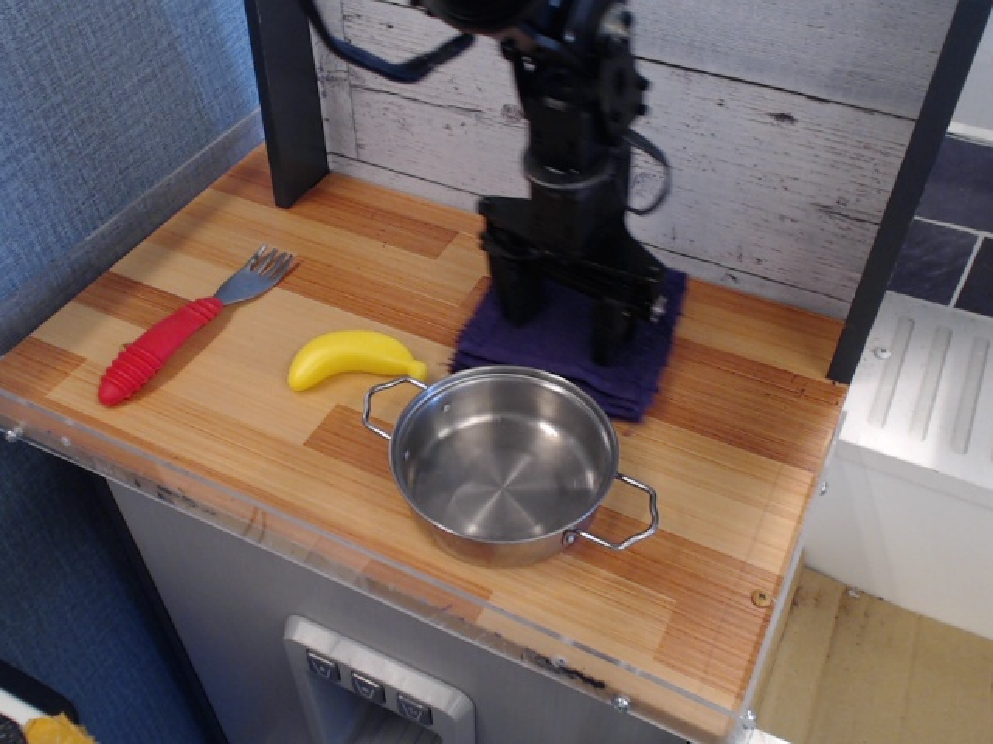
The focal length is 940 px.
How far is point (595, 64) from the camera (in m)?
0.360
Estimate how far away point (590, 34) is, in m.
0.344
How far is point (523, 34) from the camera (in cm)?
31.6
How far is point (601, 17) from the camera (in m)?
0.346
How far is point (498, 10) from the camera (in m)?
0.288
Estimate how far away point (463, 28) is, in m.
0.300
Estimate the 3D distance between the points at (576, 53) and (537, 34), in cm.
2.4
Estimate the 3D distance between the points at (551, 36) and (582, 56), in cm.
1.8
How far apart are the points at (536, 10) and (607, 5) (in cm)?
6.7
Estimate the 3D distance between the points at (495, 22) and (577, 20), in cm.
4.5
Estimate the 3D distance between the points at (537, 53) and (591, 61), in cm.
2.1
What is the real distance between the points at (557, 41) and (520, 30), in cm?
2.5
